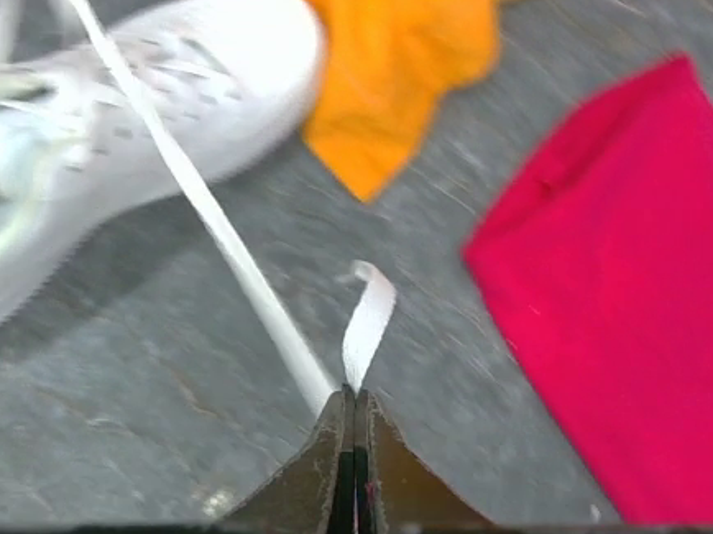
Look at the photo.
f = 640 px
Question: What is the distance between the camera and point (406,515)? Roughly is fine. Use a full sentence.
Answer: The range from the camera to point (406,515) is 8 cm.

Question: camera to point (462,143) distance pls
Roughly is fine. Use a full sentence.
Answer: The picture puts point (462,143) at a depth of 43 cm.

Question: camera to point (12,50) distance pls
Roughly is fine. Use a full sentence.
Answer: The picture puts point (12,50) at a depth of 37 cm.

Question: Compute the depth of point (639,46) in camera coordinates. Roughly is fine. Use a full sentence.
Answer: The scene depth at point (639,46) is 49 cm.

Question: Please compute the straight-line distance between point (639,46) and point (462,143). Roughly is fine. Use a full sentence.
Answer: As the crow flies, point (639,46) to point (462,143) is 17 cm.

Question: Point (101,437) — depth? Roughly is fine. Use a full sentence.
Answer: In this image, the depth of point (101,437) is roughly 34 cm.

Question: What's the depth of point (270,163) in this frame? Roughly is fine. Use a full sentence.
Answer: Relative to the camera, point (270,163) sits at a depth of 40 cm.

